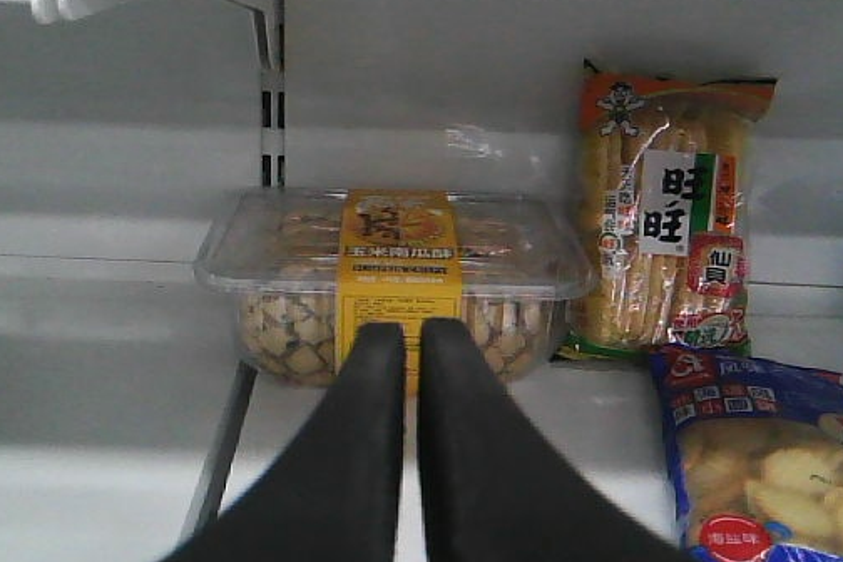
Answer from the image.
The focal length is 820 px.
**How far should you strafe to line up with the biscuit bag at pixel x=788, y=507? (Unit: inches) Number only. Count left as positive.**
-7.0

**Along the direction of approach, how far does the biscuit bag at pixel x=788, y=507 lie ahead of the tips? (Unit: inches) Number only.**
8.0

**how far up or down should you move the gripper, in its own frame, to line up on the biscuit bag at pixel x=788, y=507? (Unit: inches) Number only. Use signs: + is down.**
+8.3

